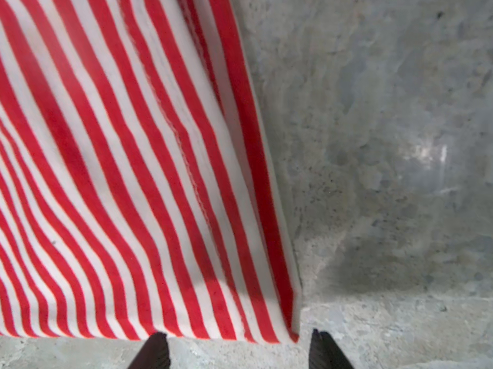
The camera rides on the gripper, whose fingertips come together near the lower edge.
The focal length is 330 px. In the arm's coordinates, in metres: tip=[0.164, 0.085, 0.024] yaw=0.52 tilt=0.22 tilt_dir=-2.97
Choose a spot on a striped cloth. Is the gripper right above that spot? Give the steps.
Striped cloth: at (14, 173)
Going straight down, the gripper lands at: (242, 305)
Gap right in the picture ≈ -0.080 m
Gap up in the picture ≈ 0.037 m
Picture right, in the arm's axes = (cos(yaw), sin(yaw)) = (cos(0.52), sin(0.52)) = (0.868, 0.497)
Picture up, in the arm's axes = (-sin(yaw), cos(yaw)) = (-0.497, 0.868)
Move = gap right × picture right + gap up × picture up = -0.080 × (0.868, 0.497) + 0.037 × (-0.497, 0.868) = (-0.088, -0.008) m
Goal = tip + move = (0.164, 0.085) + (-0.088, -0.008) = (0.076, 0.077) m
Length of the move = √((-0.088)² + (-0.008)²) = 0.088 m
Lined up (within 0.02 m)? 0.088 ≥ 0.02, so no
